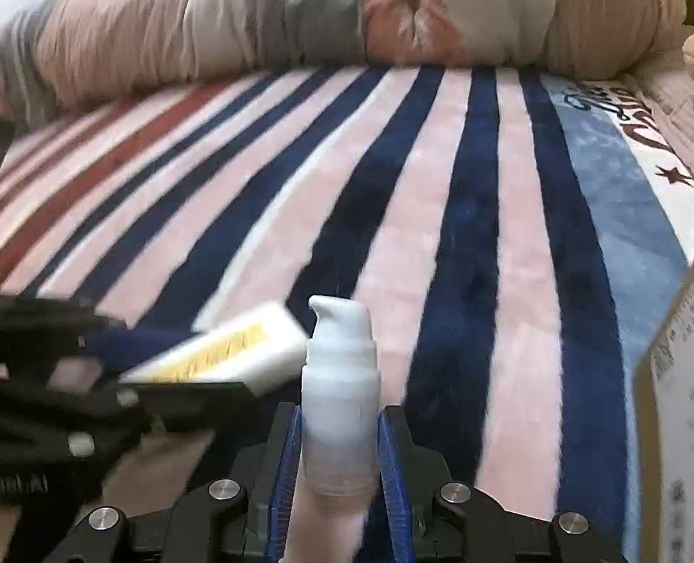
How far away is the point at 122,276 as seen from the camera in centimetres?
21.3

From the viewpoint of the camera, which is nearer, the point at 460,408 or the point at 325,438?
the point at 325,438

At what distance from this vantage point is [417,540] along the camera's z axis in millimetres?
66

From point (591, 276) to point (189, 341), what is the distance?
0.20 m

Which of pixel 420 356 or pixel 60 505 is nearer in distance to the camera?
pixel 60 505

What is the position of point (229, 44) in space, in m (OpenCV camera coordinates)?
(-0.160, -0.338, 0.468)

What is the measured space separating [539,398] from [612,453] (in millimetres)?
39

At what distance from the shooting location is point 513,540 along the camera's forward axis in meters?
0.06

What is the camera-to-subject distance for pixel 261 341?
0.15 meters

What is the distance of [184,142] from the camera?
362 mm

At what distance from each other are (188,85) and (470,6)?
420mm

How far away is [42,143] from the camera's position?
0.49m

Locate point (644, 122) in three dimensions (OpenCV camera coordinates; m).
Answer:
(0.331, -0.186, 0.324)

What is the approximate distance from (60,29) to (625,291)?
31.91 inches

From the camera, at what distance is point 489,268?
7.48 inches

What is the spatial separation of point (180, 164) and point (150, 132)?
0.14 metres

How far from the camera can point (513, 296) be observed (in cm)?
17.5

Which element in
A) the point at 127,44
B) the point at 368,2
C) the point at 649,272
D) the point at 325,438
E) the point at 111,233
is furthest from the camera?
the point at 127,44

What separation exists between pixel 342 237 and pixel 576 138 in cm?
24.8

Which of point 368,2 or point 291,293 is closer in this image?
point 291,293

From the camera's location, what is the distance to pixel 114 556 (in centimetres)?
4.9

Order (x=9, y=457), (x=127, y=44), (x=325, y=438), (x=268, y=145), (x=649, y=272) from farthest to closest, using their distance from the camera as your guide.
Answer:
(x=127, y=44), (x=268, y=145), (x=649, y=272), (x=325, y=438), (x=9, y=457)

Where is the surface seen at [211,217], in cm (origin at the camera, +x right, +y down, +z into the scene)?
(-8.7, -4.2, 24.4)
